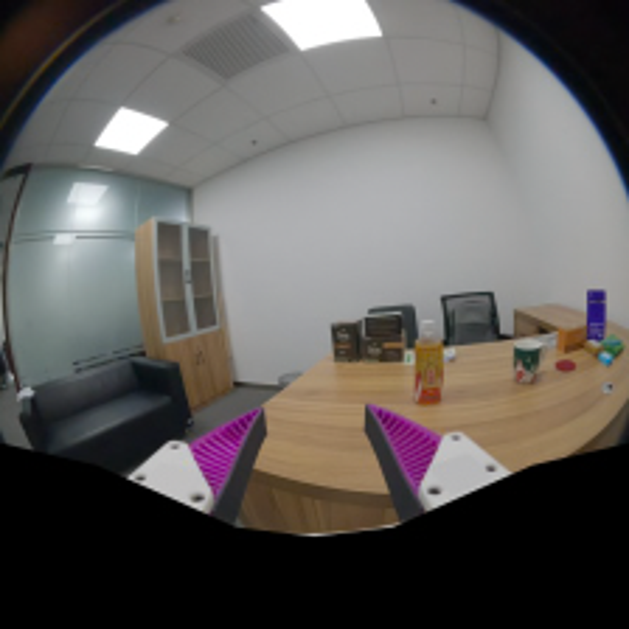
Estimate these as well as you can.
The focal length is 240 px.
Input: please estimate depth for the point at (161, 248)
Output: roughly 171.9 cm
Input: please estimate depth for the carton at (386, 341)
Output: roughly 81.6 cm
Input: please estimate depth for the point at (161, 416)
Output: roughly 128.6 cm
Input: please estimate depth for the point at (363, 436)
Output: roughly 40.8 cm
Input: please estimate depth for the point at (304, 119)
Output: roughly 163.1 cm
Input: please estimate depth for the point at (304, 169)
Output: roughly 202.2 cm
